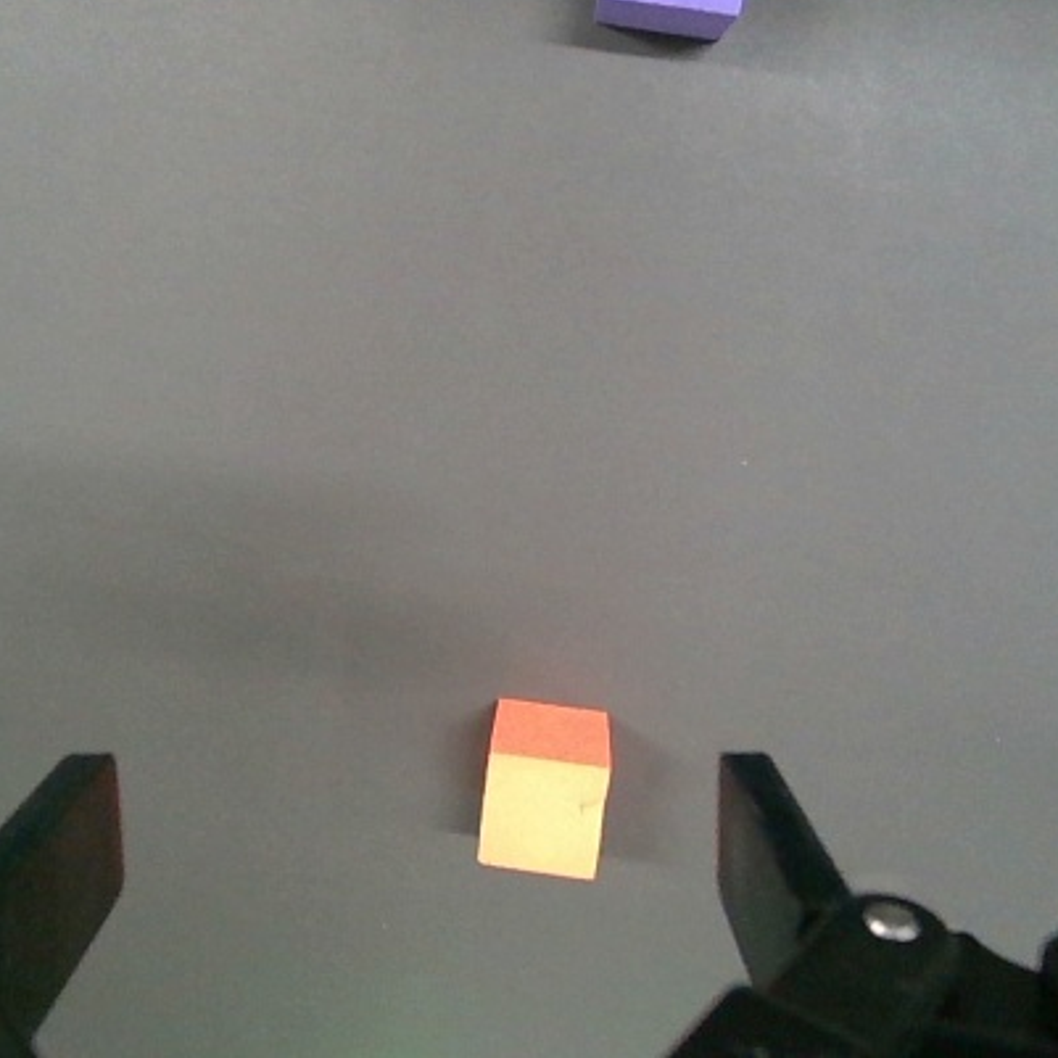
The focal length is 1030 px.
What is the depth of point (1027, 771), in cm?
53.8
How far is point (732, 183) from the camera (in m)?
0.499
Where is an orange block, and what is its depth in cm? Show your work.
Position in the image: (550, 753)
Opposite edges: (535, 873), (557, 705)
Size in the image = sqrt((557 - 535)^2 + (873 - 705)^2) = 169 px
True size: about 8.5 cm
Distance = focal length * true size / size in the image = 1030 * 8.5 / 169 = 51.8 cm
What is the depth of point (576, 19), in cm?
49.3
